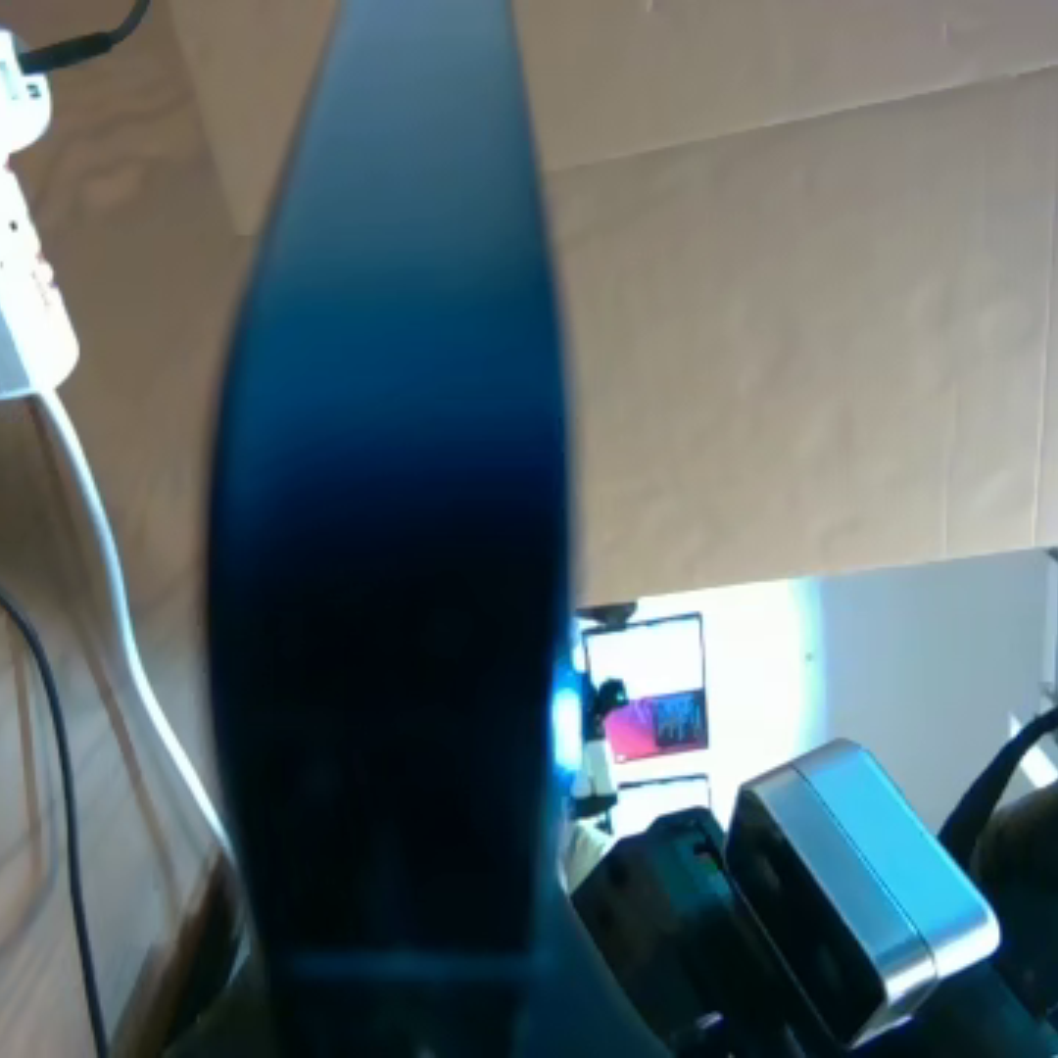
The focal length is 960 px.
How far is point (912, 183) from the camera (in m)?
0.739
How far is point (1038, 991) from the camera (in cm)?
21.6
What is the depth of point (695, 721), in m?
2.980
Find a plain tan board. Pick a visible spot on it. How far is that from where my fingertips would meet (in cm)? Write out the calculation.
Where the fingertips would meet: at (432, 868), depth: about 9.5 cm
Plain tan board: at (889, 289), depth: about 77.8 cm
Forward = object depth - fingertip depth = 77.8 - 9.5 = 68.3 cm
Right of the fingertips: about 36.7 cm
Down from the fingertips: about -23.1 cm
Distance = sqrt(forward^2 + right^2 + down^2) = sqrt(68.3^2 + 36.7^2 + (-23.1)^2) = 80.9 cm
